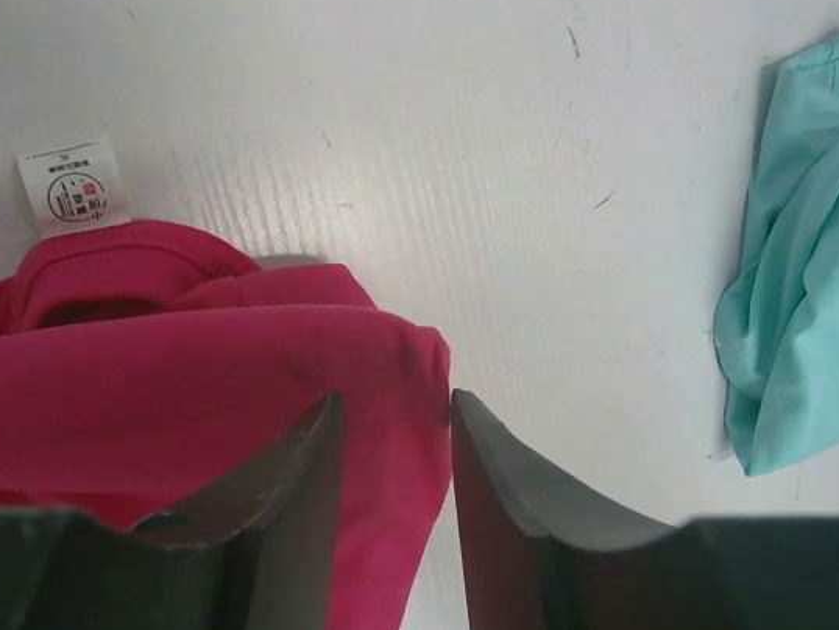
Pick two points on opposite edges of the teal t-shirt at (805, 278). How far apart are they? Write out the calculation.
True size ~ 21.7 cm
Edges: (805, 50), (805, 457)
Size in pixels = 457 - 50 = 407 px
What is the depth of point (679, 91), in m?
0.28
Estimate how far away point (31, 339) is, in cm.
14.0
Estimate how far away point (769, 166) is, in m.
0.31
